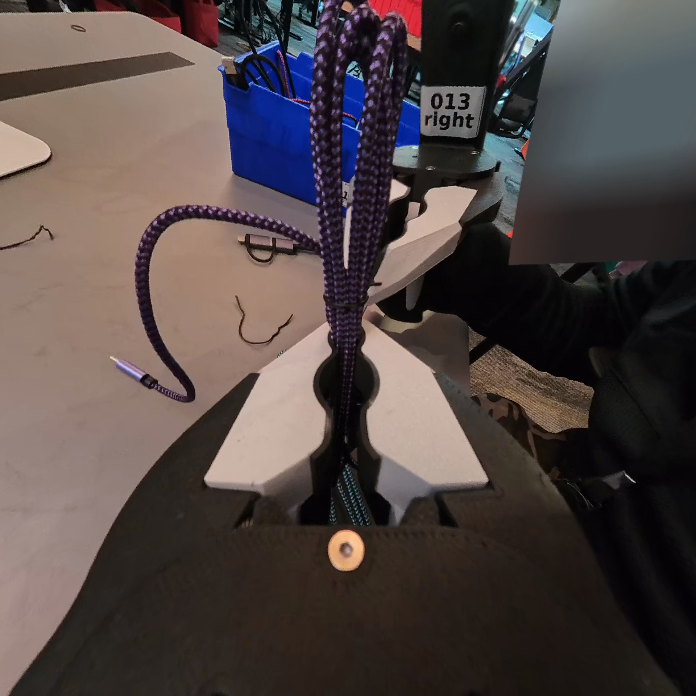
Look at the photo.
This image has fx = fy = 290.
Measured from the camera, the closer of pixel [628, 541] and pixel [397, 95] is pixel [397, 95].
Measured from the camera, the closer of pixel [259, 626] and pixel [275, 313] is pixel [259, 626].
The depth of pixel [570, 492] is 8 in.
